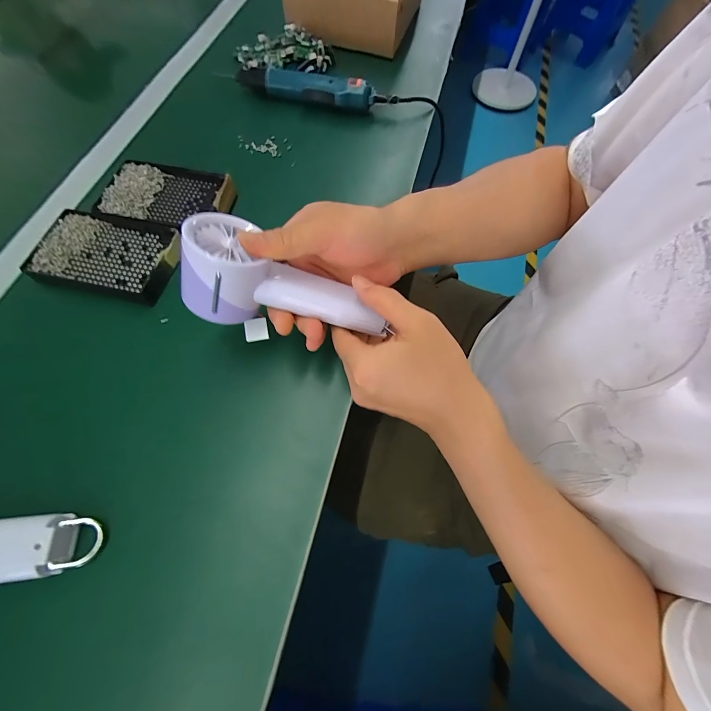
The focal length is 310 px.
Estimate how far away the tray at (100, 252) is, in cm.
34.4
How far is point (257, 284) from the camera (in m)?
0.23
